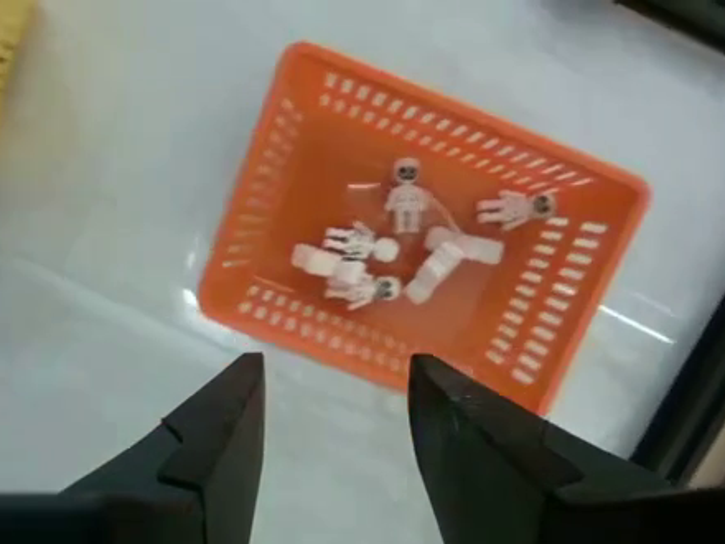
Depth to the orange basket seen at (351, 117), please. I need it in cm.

roughly 24.8cm

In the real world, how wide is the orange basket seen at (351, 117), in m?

roughly 0.150m

